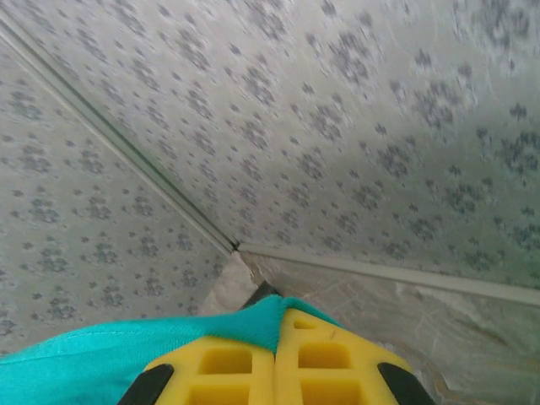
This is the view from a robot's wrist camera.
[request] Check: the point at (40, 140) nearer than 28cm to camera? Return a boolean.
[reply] False
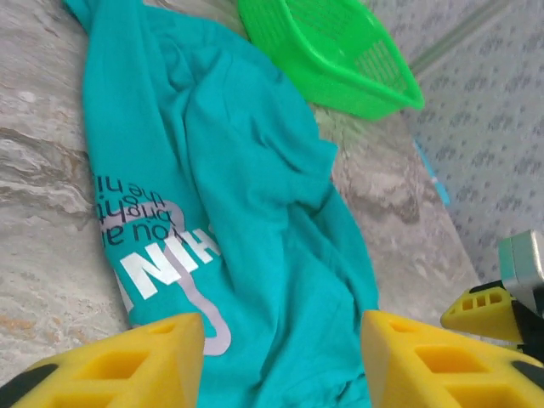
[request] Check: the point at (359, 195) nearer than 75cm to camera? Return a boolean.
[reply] True
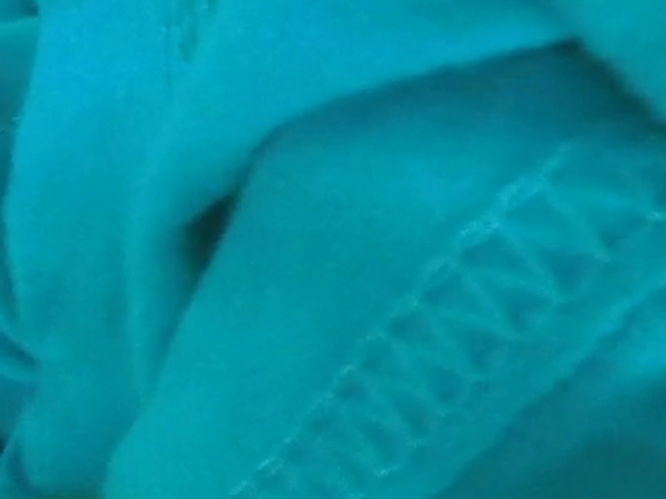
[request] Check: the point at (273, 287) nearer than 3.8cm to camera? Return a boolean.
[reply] False
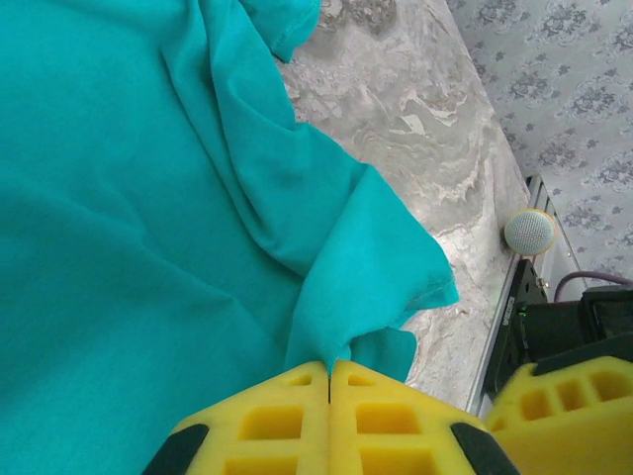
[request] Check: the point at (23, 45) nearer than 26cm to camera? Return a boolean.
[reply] True
